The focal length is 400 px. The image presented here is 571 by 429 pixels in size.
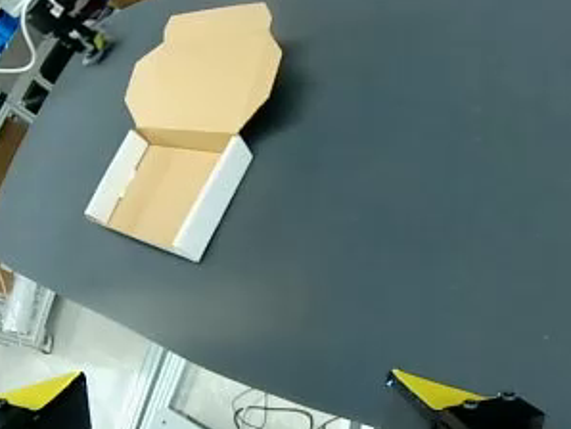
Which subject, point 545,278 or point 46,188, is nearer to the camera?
point 545,278

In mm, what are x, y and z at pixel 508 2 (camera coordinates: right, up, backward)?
(291, 271, -406)

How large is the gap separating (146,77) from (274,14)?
0.737ft

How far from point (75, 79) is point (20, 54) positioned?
1.26 metres

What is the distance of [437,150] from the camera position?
0.37 meters

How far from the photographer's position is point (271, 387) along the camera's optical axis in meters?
0.34

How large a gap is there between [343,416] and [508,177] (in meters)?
0.26

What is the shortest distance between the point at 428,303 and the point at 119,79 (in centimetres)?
69.0

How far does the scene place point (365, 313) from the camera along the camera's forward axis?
335mm

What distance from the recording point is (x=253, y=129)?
48.7 cm

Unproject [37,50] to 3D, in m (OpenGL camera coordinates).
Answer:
(-1.326, 0.934, -1.779)

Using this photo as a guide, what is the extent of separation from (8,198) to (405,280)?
839mm

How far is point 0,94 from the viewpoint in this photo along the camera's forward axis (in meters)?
1.28

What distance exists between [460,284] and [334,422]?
2.737 ft

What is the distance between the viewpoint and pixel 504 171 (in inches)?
13.10

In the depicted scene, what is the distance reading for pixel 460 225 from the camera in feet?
1.09

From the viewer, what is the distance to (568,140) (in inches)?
12.35

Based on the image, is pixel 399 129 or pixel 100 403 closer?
pixel 399 129

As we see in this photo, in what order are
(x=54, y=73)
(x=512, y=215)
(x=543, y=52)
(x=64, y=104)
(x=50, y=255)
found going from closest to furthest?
(x=512, y=215) → (x=543, y=52) → (x=50, y=255) → (x=64, y=104) → (x=54, y=73)

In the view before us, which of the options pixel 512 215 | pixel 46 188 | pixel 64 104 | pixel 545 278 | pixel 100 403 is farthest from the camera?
pixel 100 403

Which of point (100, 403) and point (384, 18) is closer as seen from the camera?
point (384, 18)

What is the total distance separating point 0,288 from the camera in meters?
1.49

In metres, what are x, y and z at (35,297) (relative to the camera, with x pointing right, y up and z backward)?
(-1.125, -0.368, -1.544)
